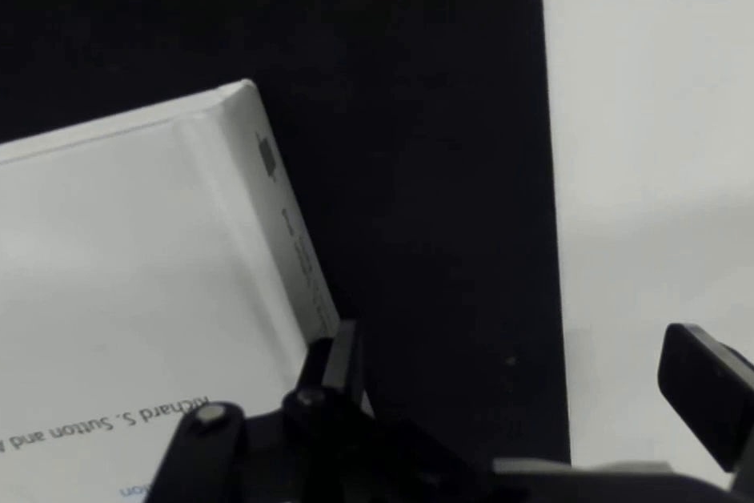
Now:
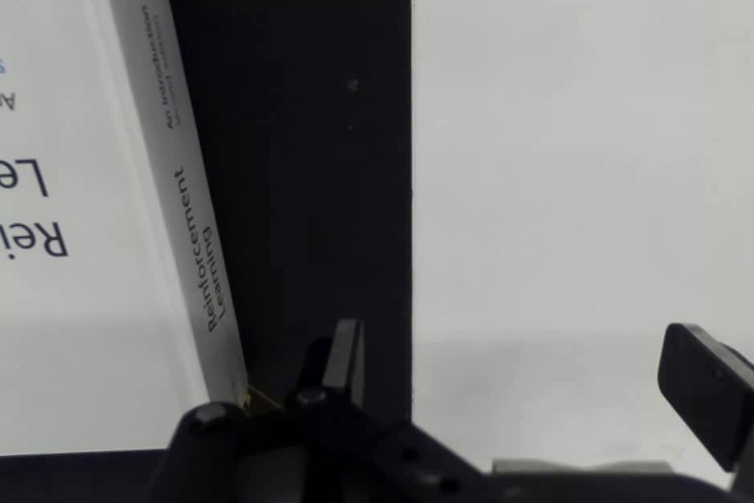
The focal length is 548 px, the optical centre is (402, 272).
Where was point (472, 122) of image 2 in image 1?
[622, 368]
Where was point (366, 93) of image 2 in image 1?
[523, 365]
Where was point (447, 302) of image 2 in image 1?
hidden
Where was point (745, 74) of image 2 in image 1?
out of view
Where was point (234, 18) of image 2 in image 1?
[400, 335]
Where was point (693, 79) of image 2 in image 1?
out of view
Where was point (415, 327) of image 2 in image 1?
out of view
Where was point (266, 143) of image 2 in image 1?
[434, 415]
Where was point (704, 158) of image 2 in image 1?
out of view
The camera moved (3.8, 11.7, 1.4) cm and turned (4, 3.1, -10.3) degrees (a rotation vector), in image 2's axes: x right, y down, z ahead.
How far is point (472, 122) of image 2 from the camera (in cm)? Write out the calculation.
In image 1: (622, 368)
Lens distortion: small
With the camera's turn undone = (622, 368) rotated by (-4, -3.1, 10.3) degrees = (568, 441)
Disparity in y = 441 - 122 = 319 px
Pixels from centre = 441 - 272 = 169 px
Depth = (focal length * move down - pixels from centre * move ahead) / disparity = (548 * 11.7 - 169 * 1.4) / 319 = (6411.6 - 236.6) / 319 = 6175 / 319 = 19.4 cm
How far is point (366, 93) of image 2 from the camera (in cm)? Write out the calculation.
In image 1: (523, 365)
Lens distortion: small
With the camera's turn undone = (523, 365) rotated by (-4, -3.1, 10.3) degrees = (472, 421)
Disparity in y = 421 - 93 = 328 px
Pixels from centre = 421 - 272 = 149 px
Depth = (focal length * move down - pixels from centre * move ahead) / disparity = (548 * 11.7 - 149 * 1.4) / 328 = (6411.6 - 208.6) / 328 = 6203 / 328 = 18.9 cm
